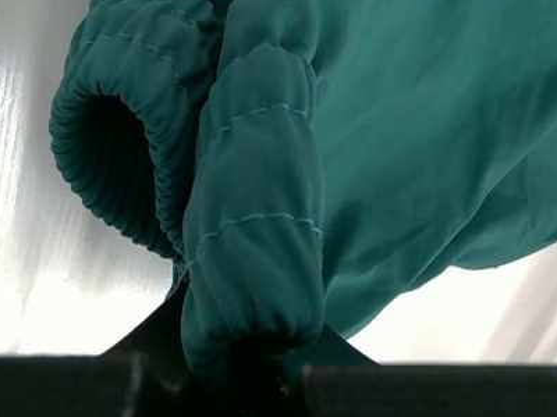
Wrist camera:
> Depth reading at the elastic waistband at (245, 271)?
83mm.
> I'd like the distance from the camera to pixel (85, 134).
138mm.
> So how far away from us is pixel (130, 86) in this picture?
115mm.
> Say which is nearer to the lens: pixel (479, 316) or pixel (74, 255).
Pixel (74, 255).
